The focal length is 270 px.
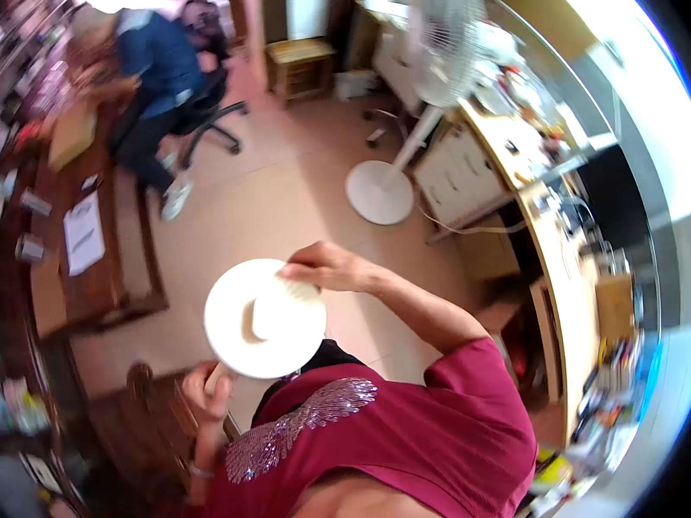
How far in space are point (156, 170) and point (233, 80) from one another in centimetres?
80.3

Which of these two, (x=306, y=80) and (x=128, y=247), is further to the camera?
(x=306, y=80)

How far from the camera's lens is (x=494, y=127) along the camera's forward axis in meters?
0.811

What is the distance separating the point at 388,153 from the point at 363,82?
1.949 ft

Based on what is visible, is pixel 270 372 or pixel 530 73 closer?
pixel 270 372

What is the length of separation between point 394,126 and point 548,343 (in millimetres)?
1450

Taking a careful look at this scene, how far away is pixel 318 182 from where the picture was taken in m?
1.425

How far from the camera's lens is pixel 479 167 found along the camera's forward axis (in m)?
1.006

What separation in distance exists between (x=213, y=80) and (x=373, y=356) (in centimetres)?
162.5

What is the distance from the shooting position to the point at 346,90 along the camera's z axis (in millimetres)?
1543

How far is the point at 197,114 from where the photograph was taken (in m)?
0.964

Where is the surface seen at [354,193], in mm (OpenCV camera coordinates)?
(53, -350, 1400)

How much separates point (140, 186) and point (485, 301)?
192.7 cm

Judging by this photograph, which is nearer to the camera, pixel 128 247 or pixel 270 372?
pixel 270 372

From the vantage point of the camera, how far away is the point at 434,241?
4.533 feet

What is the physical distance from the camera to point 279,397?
1.806ft

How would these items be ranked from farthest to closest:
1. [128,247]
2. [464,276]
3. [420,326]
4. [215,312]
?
[464,276]
[128,247]
[420,326]
[215,312]

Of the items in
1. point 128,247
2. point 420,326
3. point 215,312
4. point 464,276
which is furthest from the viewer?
point 464,276

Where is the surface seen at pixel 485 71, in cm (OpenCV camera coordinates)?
(62.4, -77.8, 79.9)

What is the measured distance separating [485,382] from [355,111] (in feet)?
5.597

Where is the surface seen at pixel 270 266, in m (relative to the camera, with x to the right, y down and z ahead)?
(-0.096, 0.010, 0.333)

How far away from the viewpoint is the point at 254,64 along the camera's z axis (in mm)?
1344

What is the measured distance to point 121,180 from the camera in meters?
0.853
